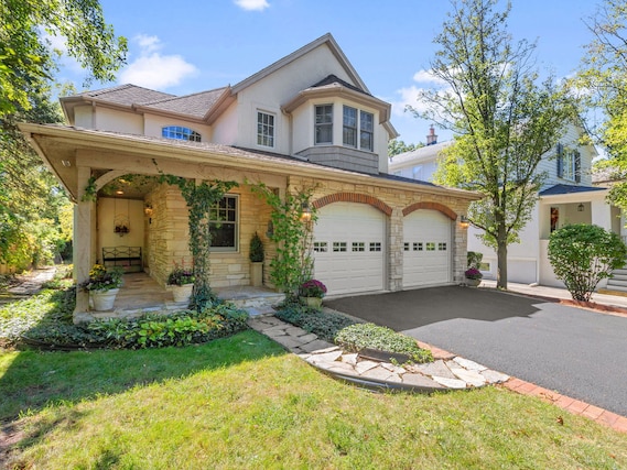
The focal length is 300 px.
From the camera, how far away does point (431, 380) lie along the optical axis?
11.9 ft

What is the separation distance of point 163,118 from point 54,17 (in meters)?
4.28

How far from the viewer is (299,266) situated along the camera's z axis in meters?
7.26

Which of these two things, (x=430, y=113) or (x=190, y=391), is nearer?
(x=190, y=391)

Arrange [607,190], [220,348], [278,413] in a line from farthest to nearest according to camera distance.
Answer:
[607,190], [220,348], [278,413]

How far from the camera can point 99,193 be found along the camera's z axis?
10023 mm

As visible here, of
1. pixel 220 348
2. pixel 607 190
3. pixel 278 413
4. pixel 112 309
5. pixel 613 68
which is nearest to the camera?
pixel 278 413

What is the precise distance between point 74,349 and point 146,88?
12.5 meters

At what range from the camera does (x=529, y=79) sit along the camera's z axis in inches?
383

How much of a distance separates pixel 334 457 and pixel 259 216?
677 centimetres

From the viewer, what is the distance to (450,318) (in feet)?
20.8

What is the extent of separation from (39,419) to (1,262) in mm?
11357

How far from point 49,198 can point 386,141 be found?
56.7 feet

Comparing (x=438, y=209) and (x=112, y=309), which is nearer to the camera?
(x=112, y=309)

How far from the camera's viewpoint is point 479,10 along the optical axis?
32.7 ft

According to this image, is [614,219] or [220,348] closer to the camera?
[220,348]

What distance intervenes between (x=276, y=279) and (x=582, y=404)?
18.0 ft

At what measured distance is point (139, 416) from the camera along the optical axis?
2803mm

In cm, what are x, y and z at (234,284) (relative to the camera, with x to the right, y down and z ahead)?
(-217, 135, 813)

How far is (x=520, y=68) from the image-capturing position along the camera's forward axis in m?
9.82

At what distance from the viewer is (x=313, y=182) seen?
765cm

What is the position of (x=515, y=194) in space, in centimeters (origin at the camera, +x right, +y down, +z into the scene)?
(698, -142, 1058)

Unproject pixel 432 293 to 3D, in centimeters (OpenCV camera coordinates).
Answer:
(352, 173, 899)
